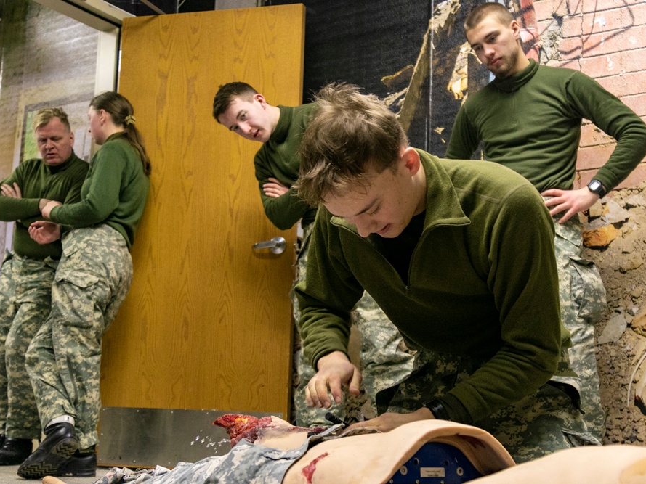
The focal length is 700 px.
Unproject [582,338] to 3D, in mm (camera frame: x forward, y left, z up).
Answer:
(2232, -832, -310)

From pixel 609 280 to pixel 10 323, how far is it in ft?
8.39

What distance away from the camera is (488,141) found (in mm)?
2530

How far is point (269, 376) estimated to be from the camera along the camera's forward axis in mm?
3134

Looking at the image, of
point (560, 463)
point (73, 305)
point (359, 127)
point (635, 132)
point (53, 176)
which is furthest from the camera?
point (53, 176)

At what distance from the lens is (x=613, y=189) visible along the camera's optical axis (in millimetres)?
2580

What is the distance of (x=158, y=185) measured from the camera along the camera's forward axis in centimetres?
347

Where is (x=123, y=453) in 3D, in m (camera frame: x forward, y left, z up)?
(3.18, 0.91, -0.96)

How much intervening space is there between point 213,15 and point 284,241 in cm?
125

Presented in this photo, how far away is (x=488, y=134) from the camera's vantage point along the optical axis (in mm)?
2534

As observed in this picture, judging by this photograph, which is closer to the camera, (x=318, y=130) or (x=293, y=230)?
(x=318, y=130)

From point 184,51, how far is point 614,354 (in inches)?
96.8

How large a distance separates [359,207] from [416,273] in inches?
8.4

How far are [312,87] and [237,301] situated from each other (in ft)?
3.56

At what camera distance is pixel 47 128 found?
11.0 ft

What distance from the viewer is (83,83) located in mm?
3867

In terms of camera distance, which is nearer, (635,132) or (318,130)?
(318,130)

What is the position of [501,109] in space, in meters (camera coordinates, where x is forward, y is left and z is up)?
(2.51, -0.64, 0.48)

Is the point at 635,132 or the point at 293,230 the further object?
the point at 293,230

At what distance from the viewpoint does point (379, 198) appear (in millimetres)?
1307

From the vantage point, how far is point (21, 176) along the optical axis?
3483 millimetres

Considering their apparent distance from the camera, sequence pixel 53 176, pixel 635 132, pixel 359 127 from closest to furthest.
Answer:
pixel 359 127, pixel 635 132, pixel 53 176

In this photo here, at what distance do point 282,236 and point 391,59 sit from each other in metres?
0.94
